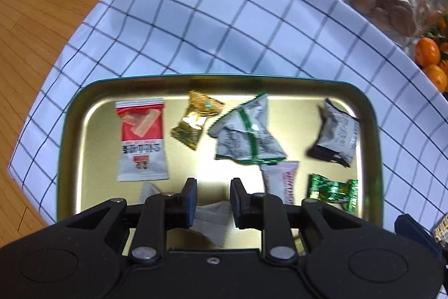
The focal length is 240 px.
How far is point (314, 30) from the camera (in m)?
0.220
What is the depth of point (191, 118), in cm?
22.1
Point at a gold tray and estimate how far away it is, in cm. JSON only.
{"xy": [98, 150], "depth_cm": 22.1}
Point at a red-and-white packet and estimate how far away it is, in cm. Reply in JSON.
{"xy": [142, 140], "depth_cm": 21.5}
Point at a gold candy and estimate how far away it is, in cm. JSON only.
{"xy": [196, 119], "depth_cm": 22.1}
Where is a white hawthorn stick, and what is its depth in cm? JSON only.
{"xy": [280, 181], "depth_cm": 20.4}
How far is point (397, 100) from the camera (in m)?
0.218
